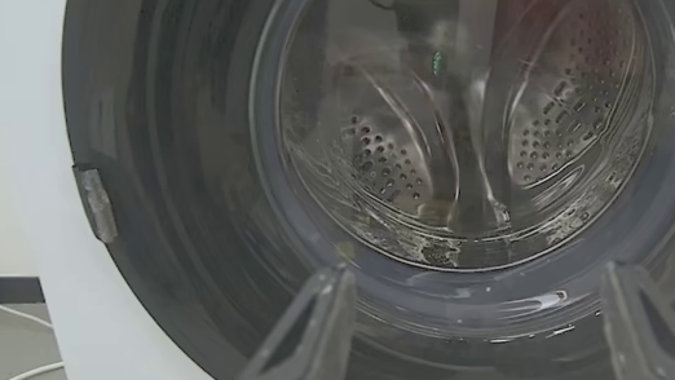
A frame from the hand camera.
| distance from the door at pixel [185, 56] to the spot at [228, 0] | 0.041 m |
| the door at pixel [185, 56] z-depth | 0.406 m |
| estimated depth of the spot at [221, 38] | 0.411 m |
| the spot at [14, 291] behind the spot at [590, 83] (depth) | 0.792 m |
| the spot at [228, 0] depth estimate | 0.398 m |
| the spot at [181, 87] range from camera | 0.413 m |
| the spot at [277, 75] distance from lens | 0.441 m |
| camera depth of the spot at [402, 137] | 0.476 m |
